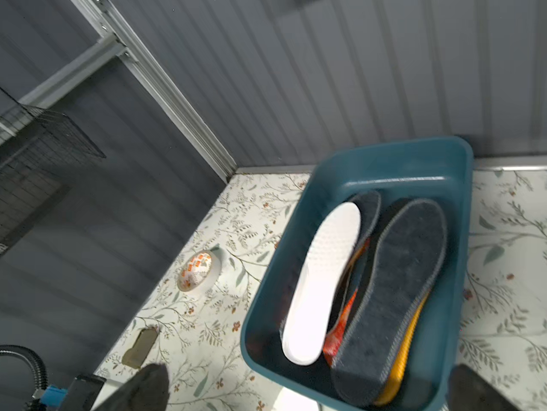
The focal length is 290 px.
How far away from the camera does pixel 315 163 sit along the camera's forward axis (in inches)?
26.26

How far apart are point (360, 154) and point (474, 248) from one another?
0.219 metres

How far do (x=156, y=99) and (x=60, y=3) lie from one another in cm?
21.7

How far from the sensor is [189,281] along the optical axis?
23.83 inches

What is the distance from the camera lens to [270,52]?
0.514 m

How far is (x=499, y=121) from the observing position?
1.190ft

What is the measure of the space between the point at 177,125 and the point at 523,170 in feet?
2.448

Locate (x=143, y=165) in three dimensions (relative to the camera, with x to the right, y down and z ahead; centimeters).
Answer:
(-30.4, -8.9, 73.9)

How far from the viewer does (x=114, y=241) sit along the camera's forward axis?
69.9 centimetres

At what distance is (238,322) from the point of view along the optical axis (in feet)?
1.580

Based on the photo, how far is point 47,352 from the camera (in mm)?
627

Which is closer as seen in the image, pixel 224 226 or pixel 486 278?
pixel 486 278

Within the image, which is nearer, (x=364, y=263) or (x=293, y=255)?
(x=364, y=263)

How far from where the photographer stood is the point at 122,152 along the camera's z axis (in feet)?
2.319

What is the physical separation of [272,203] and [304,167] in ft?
0.364

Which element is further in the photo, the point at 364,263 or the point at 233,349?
the point at 233,349

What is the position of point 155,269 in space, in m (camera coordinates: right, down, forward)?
(-0.289, 0.150, 0.761)
